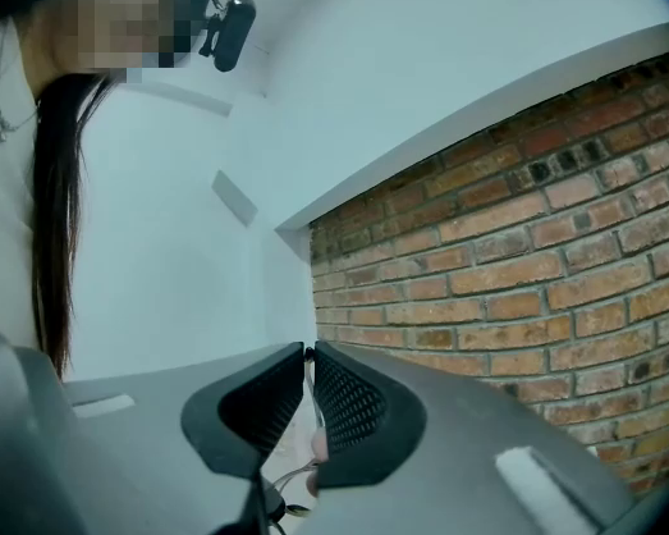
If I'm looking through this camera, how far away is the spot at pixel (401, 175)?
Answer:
19.7 inches
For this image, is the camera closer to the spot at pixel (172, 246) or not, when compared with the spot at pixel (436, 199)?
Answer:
nope
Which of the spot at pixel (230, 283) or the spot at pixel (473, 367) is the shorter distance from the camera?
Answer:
the spot at pixel (473, 367)
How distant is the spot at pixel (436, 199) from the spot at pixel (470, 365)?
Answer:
15.3 inches
